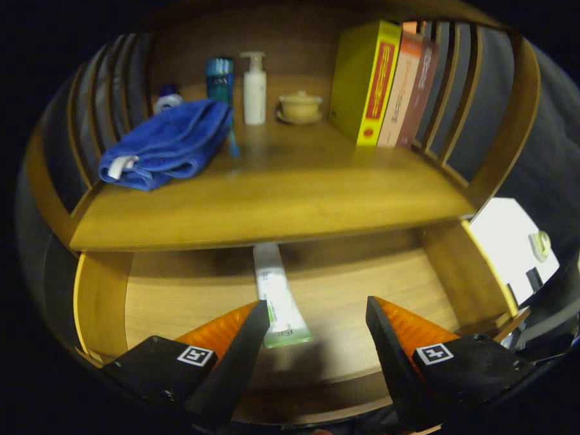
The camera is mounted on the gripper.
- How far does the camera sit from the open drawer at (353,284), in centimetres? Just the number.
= 26.8
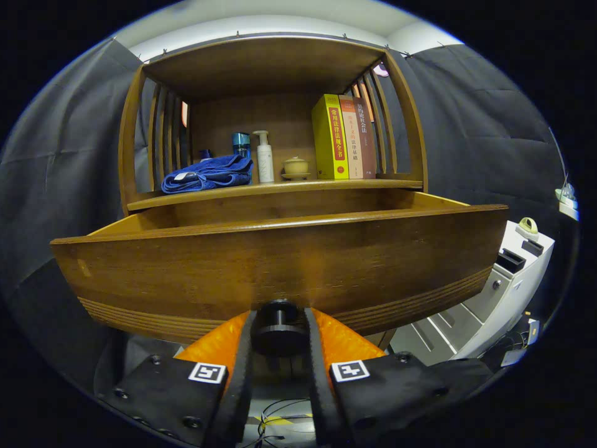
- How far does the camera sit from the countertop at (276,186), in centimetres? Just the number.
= 30.5
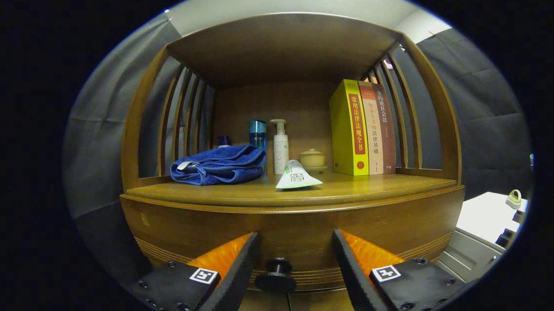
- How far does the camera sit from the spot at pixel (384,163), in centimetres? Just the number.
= 30.5
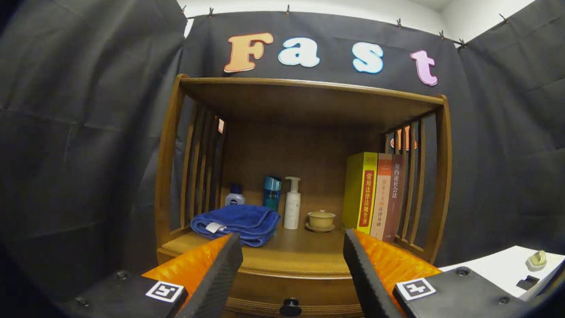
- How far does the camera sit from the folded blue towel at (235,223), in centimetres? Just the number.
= 50.1
